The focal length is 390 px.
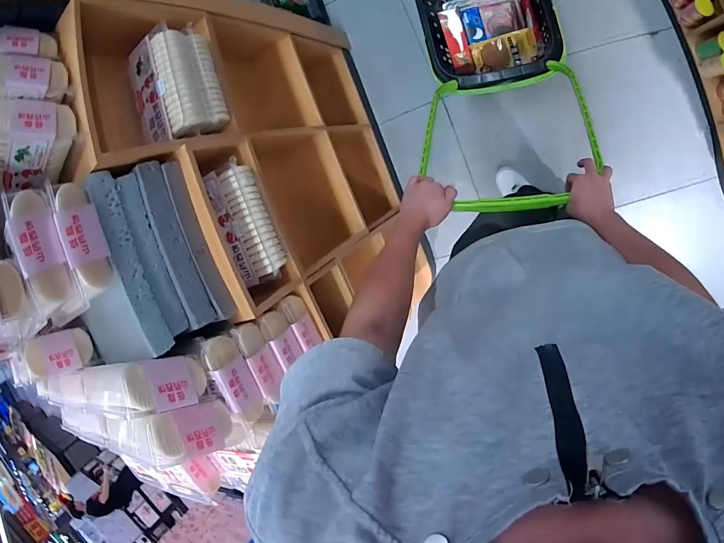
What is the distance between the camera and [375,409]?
0.930 ft

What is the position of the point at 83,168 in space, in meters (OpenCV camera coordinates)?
(-0.465, -0.155, 0.508)

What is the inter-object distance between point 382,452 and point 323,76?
54.91 inches

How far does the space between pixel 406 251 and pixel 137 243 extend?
43.4cm

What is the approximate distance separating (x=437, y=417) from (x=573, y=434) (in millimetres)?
92

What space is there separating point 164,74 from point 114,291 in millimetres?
415

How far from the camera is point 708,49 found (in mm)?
679

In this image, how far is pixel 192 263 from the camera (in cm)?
65.1

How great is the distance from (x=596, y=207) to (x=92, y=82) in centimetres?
100.0

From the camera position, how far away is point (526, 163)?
4.165 ft

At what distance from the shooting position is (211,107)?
697 millimetres

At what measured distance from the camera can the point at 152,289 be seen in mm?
576

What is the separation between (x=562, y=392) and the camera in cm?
22.8

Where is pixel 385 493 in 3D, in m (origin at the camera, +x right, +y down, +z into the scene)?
(0.010, 0.133, 0.207)

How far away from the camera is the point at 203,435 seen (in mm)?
559

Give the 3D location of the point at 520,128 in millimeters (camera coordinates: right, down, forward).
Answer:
(556, -511, 1247)

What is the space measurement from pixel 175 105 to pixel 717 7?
1.419 metres

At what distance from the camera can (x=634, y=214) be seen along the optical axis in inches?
41.84
